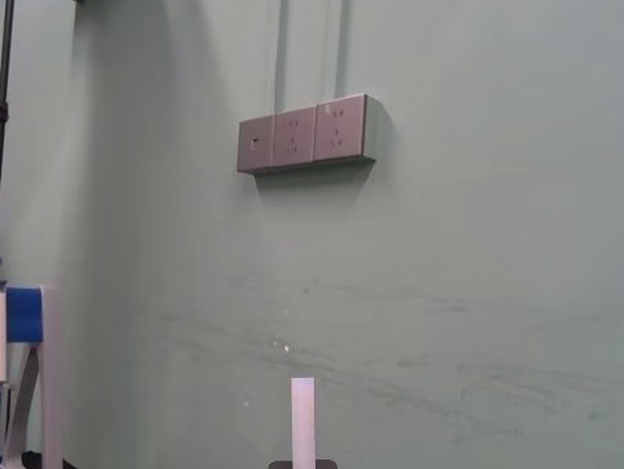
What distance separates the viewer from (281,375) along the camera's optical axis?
0.869 metres

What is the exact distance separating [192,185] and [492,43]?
2.015ft

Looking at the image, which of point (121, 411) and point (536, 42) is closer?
point (536, 42)

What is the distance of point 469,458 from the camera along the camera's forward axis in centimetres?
65.2

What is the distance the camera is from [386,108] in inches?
31.29

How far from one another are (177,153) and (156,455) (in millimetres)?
634

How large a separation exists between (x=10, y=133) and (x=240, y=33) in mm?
1202

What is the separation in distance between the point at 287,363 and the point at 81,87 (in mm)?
1037

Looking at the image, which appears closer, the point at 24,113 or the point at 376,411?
the point at 376,411

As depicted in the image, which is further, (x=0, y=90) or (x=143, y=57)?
(x=143, y=57)

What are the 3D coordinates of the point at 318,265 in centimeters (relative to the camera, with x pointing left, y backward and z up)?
(-1.0, -84.4, -4.9)

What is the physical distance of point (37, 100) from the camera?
167.7 centimetres

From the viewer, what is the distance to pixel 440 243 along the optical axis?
713 mm

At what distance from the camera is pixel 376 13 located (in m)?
0.825

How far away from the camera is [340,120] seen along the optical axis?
80.8 centimetres

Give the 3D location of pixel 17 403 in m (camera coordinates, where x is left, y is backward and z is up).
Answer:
(0.402, -0.692, -0.229)

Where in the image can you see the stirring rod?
(302, 446)

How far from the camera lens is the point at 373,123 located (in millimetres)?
799
